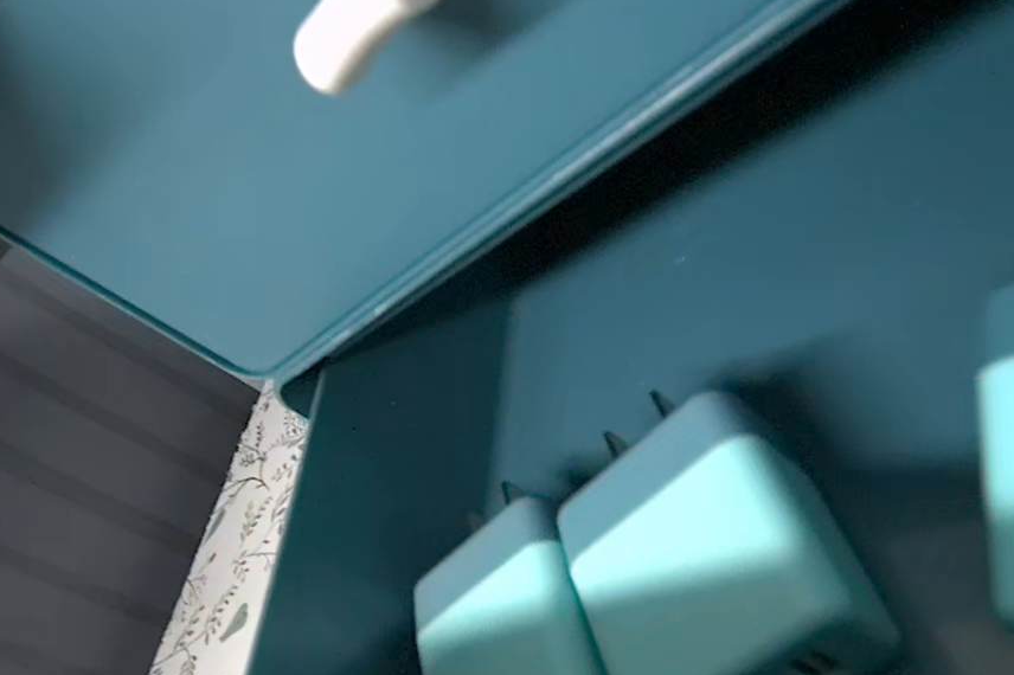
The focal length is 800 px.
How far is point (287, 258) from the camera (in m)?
0.140
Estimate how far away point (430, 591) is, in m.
0.154
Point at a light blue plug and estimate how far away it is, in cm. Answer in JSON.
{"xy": [733, 605], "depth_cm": 10.9}
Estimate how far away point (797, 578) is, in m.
0.104
